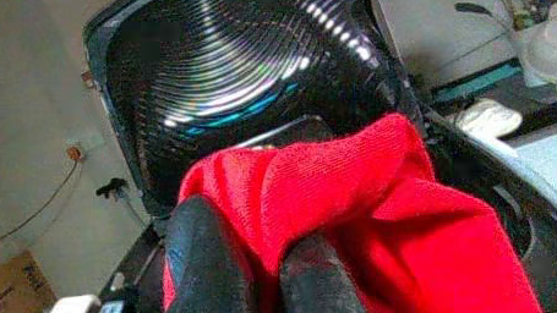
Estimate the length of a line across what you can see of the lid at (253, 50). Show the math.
Physical span ≈ 45.7 cm
Edges: (105, 106), (370, 7)
Span in the image = √((370 − 105)² + (106 − 7)²) = 283 px
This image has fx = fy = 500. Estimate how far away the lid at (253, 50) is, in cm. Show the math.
Depth = focal length × physical span / span in the image = 500 × 45.7 / 283 = 80.7 cm
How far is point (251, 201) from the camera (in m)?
0.084
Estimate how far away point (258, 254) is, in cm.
8.0
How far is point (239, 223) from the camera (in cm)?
8.4
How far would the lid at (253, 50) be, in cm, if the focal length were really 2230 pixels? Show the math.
Depth = focal length × physical span / span in the image = 2230 × 45.7 / 283 = 360.1 cm
